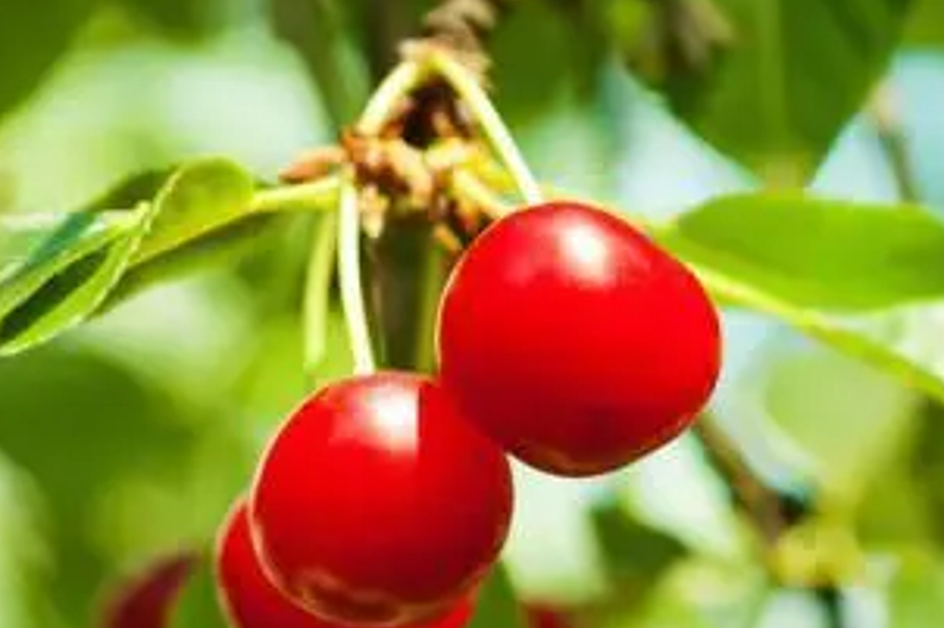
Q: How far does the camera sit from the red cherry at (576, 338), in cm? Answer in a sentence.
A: In camera coordinates, the red cherry at (576, 338) has a depth of 30.5cm.
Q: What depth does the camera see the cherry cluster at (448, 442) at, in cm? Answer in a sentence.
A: In camera coordinates, the cherry cluster at (448, 442) has a depth of 31.1cm.
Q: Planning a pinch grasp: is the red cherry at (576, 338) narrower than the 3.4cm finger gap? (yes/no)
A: yes
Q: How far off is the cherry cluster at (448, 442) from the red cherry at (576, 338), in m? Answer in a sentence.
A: The distance of the red cherry at (576, 338) from the cherry cluster at (448, 442) is about 0.013m.
